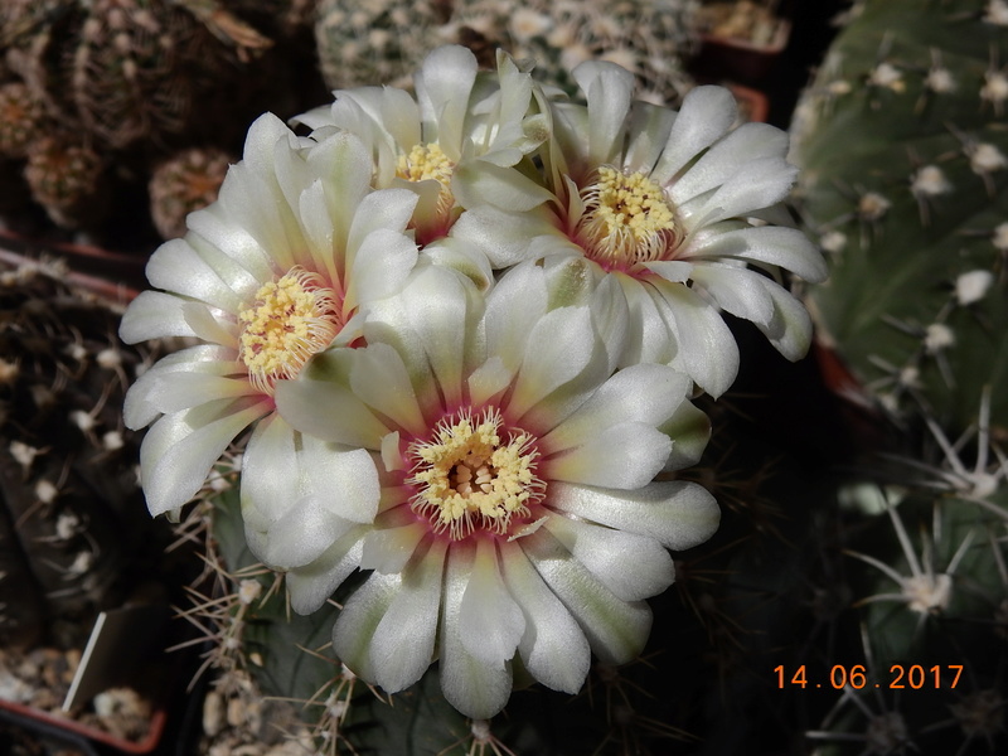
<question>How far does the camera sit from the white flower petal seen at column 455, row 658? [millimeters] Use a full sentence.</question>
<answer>The white flower petal seen at column 455, row 658 lies at roughly 129mm from the camera.</answer>
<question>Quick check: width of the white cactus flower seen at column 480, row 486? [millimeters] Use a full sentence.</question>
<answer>The true width of the white cactus flower seen at column 480, row 486 is 52mm.</answer>
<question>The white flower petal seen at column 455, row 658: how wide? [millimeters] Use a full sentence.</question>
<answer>In reality, the white flower petal seen at column 455, row 658 is 7mm wide.</answer>
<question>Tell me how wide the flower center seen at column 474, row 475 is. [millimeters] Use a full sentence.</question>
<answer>Width-wise, the flower center seen at column 474, row 475 comes in at 15mm.</answer>
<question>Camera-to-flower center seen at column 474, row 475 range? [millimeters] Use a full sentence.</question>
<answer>Measured from the camera, the flower center seen at column 474, row 475 is 139mm away.</answer>
